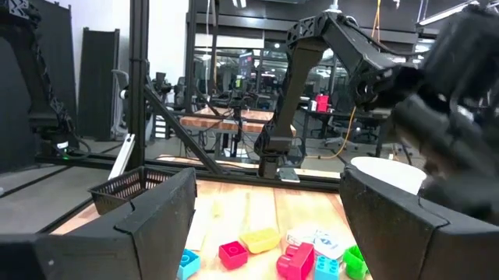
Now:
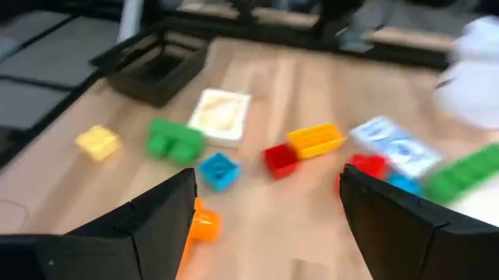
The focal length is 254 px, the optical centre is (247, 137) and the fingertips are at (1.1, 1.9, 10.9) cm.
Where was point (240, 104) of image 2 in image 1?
[203, 219]
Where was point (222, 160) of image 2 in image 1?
[186, 254]
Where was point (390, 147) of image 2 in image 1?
[316, 240]
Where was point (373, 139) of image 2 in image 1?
[304, 236]
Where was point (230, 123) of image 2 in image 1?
[194, 231]
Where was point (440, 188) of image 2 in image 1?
[352, 262]
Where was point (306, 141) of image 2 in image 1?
[253, 239]
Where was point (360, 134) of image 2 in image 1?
[294, 233]
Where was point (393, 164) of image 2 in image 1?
[319, 250]
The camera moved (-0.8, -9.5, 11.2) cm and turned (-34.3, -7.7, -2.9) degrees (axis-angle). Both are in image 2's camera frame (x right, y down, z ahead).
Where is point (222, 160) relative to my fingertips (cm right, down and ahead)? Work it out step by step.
In image 1: (186, 254)
Lens distortion: small
Corrected for the turn = (186, 254) rotated by (34.3, 7.7, 2.9) degrees = (224, 91)
Shift in y = 91 - 160 = -69 px
Pixels from centre = 91 - 137 = -46 px
Depth = (focal length * move down - pixels from centre * move ahead) / shift = (254 * (-9.5) - (-46) * 11.2) / (-69) = (-2413 - (-515.2)) / (-69) = -1897.8 / (-69) = 27.5 cm
Right of the camera = (x - centre x) * depth / focal length = (222 - 247) * 27.5 / 254 = -2.7 cm
Down from the camera = (y - centre y) * depth / focal length = (160 - 137) * 27.5 / 254 = 2.5 cm
Offset = (right, down, depth) - fingertips = (-2.7, 2.5, 27.5) - (1.1, 1.9, 10.9) = (-3.8, 0.6, 16.6) cm
Between the fingers? no
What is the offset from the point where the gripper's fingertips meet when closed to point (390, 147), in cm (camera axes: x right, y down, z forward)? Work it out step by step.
In image 1: (316, 240)
Lens distortion: small
Corrected for the turn = (316, 240) rotated by (34.3, 7.7, 2.9) degrees = (349, 87)
Shift in y = 87 - 147 = -60 px
Pixels from centre = 87 - 137 = -50 px
Depth = (focal length * move down - pixels from centre * move ahead) / shift = (254 * (-9.5) - (-50) * 11.2) / (-60) = (-2413 - (-560)) / (-60) = -1853 / (-60) = 30.9 cm
Right of the camera = (x - centre x) * depth / focal length = (390 - 247) * 30.9 / 254 = 17.4 cm
Down from the camera = (y - centre y) * depth / focal length = (147 - 137) * 30.9 / 254 = 1.2 cm
Offset = (right, down, depth) - fingertips = (17.4, 1.2, 30.9) - (1.1, 1.9, 10.9) = (16.3, -0.7, 20.0) cm
Between the fingers? no
